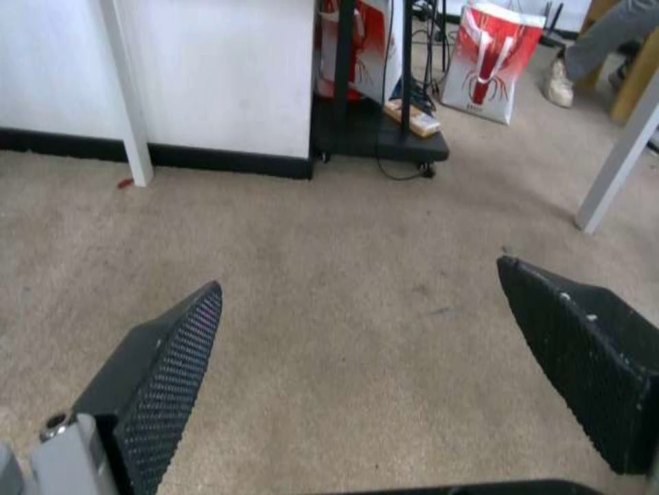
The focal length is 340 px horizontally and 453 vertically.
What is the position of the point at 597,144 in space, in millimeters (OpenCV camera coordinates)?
(1076, -341, 1354)

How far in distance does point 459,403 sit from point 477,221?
0.469 meters

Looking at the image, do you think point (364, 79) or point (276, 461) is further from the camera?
point (364, 79)

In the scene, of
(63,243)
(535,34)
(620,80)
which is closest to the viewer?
(63,243)

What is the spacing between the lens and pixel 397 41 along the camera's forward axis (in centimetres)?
91.8

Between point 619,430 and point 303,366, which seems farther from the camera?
point 303,366

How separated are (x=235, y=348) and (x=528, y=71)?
213.1 cm

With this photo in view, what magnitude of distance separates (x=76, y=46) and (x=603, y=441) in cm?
103.0

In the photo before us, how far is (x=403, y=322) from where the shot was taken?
0.652 m

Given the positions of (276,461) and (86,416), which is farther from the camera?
(276,461)

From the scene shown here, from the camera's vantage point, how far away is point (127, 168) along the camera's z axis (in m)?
0.877

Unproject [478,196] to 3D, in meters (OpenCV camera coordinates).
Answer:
(0.429, -0.131, 0.989)

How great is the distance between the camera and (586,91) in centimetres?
182.8

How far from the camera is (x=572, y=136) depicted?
1380 millimetres

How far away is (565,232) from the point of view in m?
0.919

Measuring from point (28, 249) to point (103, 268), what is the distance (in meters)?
0.166

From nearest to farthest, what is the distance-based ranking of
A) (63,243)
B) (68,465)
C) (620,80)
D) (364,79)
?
(68,465) < (63,243) < (364,79) < (620,80)

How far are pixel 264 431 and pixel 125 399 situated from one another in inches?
17.79

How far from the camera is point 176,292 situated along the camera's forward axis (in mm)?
640

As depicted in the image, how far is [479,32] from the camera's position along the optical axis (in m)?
1.263

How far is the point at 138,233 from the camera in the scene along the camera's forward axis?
2.398 ft

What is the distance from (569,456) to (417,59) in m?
1.617

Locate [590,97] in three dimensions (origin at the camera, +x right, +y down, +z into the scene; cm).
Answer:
(136.6, -63.3, 176.3)
